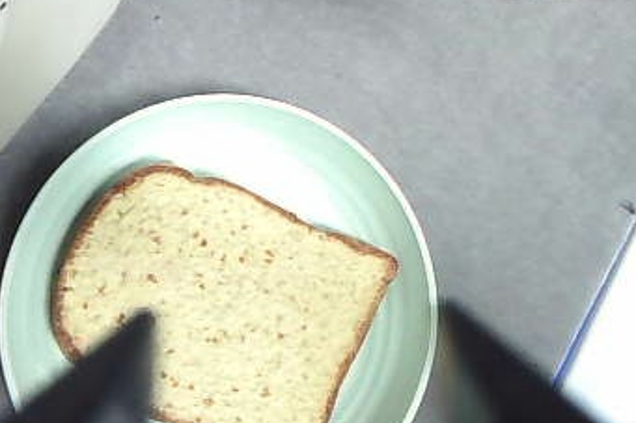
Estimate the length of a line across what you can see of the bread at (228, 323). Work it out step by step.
Actual size: about 13.8 cm
Opposite edges: (67, 251), (344, 375)
Size in pixels = sqrt((344 - 67)^2 + (375 - 251)^2) = 303 px
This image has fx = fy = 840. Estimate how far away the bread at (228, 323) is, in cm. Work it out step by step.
Depth = focal length * actual size / size in pixels = 840 * 13.8 / 303 = 38.3 cm
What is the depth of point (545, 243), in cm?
45.6
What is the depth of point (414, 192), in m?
0.451
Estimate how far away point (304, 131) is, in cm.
43.4
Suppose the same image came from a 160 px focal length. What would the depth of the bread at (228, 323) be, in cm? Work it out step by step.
Depth = focal length * actual size / size in pixels = 160 * 13.8 / 303 = 7.3 cm
